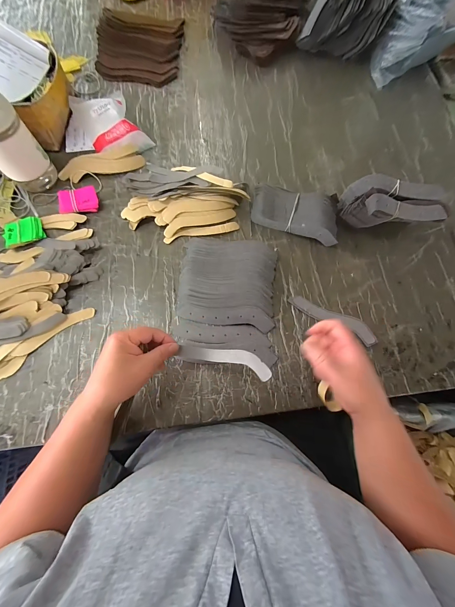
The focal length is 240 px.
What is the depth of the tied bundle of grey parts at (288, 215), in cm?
47.7
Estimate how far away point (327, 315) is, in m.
0.423
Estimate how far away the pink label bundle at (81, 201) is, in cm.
47.0
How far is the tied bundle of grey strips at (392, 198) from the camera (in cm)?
45.8
